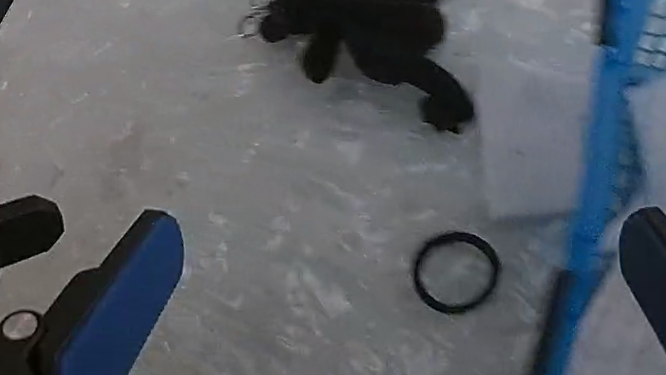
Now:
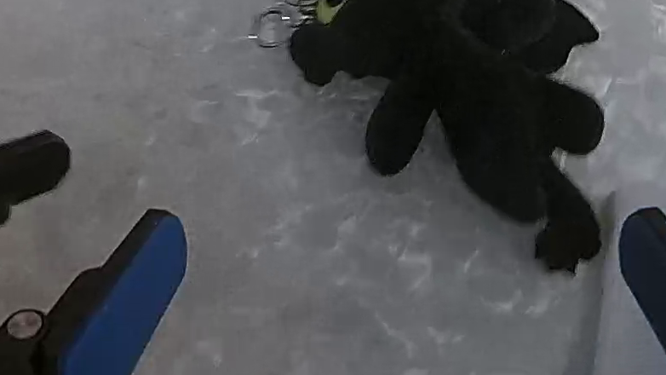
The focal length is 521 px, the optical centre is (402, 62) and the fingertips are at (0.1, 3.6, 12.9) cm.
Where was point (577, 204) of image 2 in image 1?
[450, 83]
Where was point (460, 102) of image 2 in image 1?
[357, 29]
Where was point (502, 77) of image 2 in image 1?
[380, 8]
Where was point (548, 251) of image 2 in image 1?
[434, 117]
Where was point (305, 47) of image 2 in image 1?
[268, 28]
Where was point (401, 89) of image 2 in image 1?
[318, 35]
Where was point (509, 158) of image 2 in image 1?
[396, 62]
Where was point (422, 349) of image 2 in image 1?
[363, 204]
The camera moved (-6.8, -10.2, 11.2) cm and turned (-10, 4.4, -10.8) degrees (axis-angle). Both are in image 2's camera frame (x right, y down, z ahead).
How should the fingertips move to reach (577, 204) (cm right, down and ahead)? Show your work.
Match in image 1: (450, 83)
Lens distortion: significant, but it mostly cancels in the depth
Corrected for the turn = (450, 83) rotated by (10, -4.4, 10.8) degrees = (414, -3)
Parallax in y = -3 - 204 = -207 px
Pixels from centre = -3 - 62 = -65 px
Depth = (focal length × move down - pixels from centre × move ahead) / parallax = (521 × (-10.2) - (-65) × 11.2) / (-207) = (-5314.2 - (-728)) / (-207) = -4586.2 / (-207) = 22.2 cm
Right of the camera ≈ 7.9 cm
Down from the camera ≈ 6.5 cm
Offset = (right, down, depth) - fingertips = (7.9, 6.5, 22.2) - (0.1, 3.6, 12.9) = (7.8, 2.9, 9.3) cm
Between the fingers? no
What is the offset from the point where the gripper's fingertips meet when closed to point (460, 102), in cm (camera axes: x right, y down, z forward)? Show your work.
Match in image 1: (357, 29)
Lens distortion: small
Corrected for the turn = (357, 29) rotated by (10, -4.4, 10.8) degrees = (331, -77)
Parallax in y = -77 - 102 = -179 px
Pixels from centre = -77 - 62 = -139 px
Depth = (focal length × move down - pixels from centre × move ahead) / parallax = (521 × (-10.2) - (-139) × 11.2) / (-179) = (-5314.2 - (-1556.8)) / (-179) = -3757.4 / (-179) = 21.0 cm
Right of the camera = (x - centre x) × depth / focal length = (460 - 402) × 21.0 / 521 = 2.3 cm
Down from the camera = (y - centre y) × depth / focal length = (102 - 62) × 21.0 / 521 = 1.6 cm
Offset = (right, down, depth) - fingertips = (2.3, 1.6, 21.0) - (0.1, 3.6, 12.9) = (2.2, -2.0, 8.1) cm
Between the fingers? no
